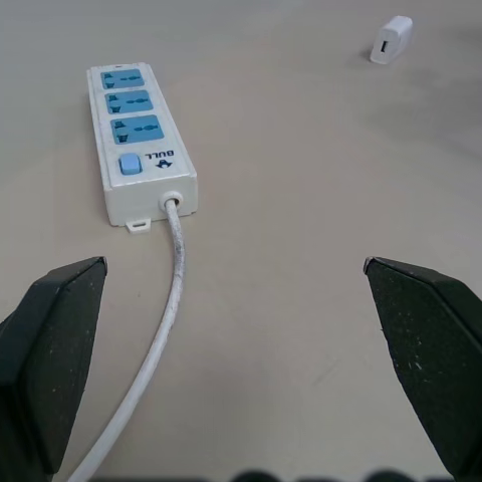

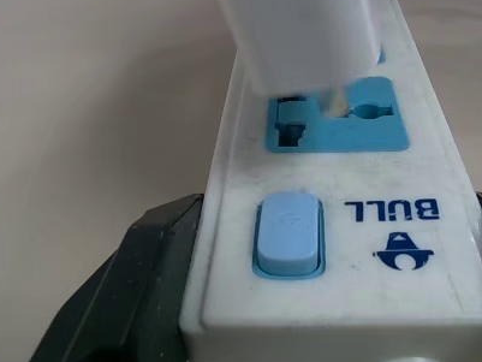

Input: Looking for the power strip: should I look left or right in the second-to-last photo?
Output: left
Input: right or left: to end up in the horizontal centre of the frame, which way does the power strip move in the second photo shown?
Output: left
